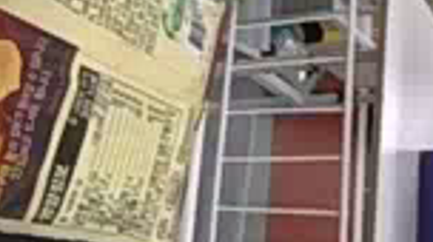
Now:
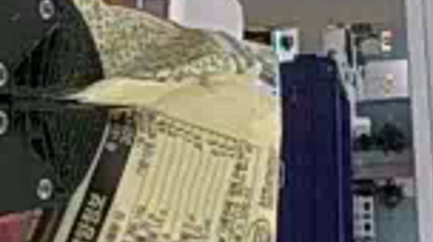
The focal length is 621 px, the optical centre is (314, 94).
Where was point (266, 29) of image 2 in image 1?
out of view
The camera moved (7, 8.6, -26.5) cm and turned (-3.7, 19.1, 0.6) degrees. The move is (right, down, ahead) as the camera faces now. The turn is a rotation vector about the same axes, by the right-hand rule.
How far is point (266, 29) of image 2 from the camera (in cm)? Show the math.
In image 1: out of view, so can't triangulate
Depth ≈ 311.9 cm
